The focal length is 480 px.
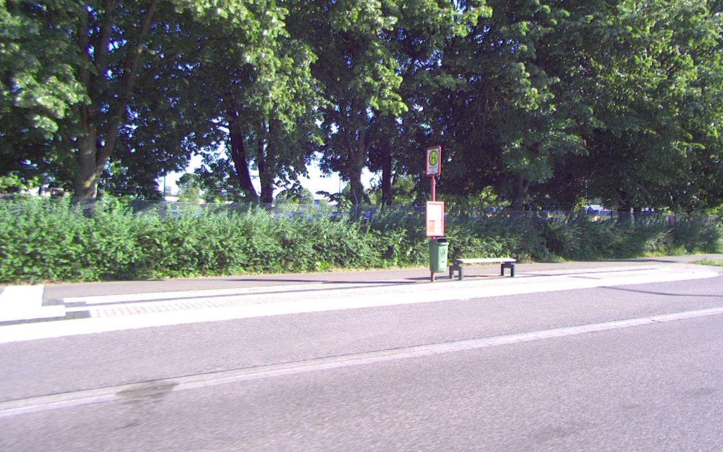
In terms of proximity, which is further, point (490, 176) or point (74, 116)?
point (490, 176)

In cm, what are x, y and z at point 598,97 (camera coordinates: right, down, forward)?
(795, -416, 1638)

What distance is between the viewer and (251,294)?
828cm

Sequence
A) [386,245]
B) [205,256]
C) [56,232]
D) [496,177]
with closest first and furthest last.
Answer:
[56,232] → [205,256] → [386,245] → [496,177]

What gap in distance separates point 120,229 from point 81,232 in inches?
30.6

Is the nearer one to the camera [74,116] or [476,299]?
[476,299]

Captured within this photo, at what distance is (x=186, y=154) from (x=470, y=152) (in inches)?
453

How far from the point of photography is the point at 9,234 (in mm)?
9498

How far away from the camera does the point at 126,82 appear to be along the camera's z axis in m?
13.0

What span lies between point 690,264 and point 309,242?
508 inches

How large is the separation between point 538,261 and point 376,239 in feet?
19.3

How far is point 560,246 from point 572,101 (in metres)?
5.69

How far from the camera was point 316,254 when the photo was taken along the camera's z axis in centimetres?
1305

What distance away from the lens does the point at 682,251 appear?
2239cm

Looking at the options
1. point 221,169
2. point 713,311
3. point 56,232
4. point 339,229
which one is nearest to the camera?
point 713,311

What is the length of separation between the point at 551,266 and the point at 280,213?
8197 millimetres

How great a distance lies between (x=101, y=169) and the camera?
14.6 metres

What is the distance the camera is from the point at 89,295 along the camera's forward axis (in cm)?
787

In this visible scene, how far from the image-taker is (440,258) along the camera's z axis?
35.2 feet

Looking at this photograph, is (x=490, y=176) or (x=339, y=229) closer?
(x=339, y=229)

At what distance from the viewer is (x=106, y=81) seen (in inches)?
485

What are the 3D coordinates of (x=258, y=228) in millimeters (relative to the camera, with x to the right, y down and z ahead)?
(-2649, 56, 12367)

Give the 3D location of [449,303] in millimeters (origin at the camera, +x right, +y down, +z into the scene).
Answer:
(1591, 1349, 8933)
